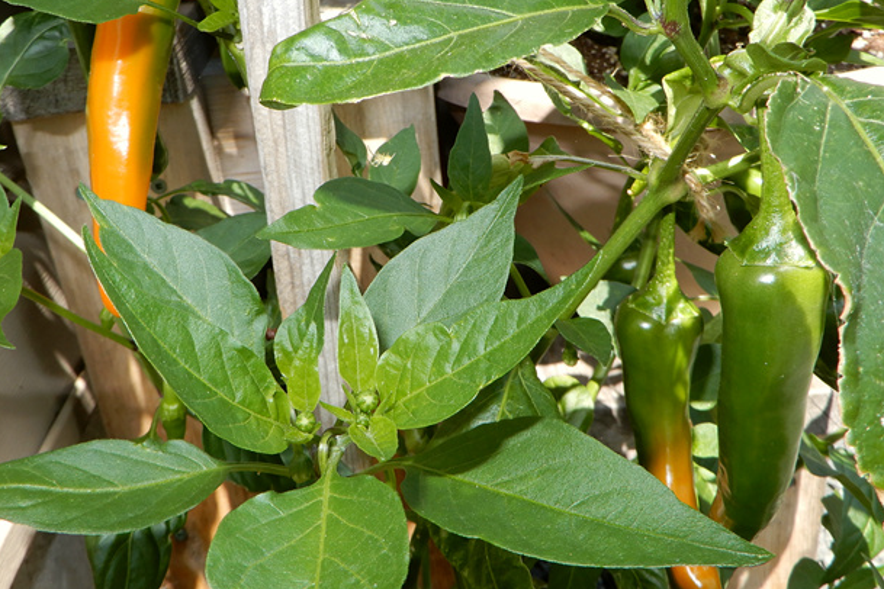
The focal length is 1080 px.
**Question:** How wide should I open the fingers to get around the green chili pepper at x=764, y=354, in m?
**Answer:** 0.028 m.

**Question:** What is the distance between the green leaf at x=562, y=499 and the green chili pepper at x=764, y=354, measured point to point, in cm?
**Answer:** 9.7 cm.

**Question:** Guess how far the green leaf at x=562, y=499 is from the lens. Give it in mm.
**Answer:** 267 mm.

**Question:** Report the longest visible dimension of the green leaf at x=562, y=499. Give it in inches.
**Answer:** 3.7 in.

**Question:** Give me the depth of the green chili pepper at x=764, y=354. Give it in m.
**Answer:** 0.327 m.

